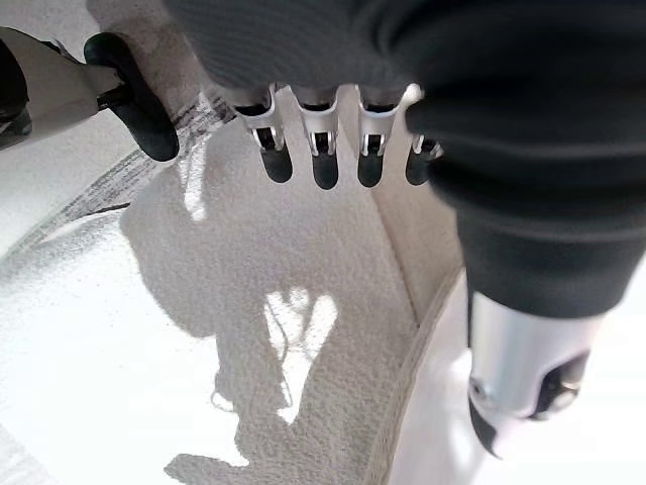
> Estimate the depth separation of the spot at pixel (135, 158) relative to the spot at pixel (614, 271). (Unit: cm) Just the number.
55.0
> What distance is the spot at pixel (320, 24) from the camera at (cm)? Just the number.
6.2
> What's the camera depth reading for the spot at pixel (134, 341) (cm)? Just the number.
37.4
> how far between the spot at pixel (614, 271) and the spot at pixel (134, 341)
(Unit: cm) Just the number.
43.3
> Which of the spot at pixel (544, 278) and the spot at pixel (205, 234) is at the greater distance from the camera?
spot at pixel (205, 234)
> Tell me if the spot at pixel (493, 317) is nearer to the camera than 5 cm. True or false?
False
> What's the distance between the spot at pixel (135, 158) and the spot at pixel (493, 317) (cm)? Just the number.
70.7
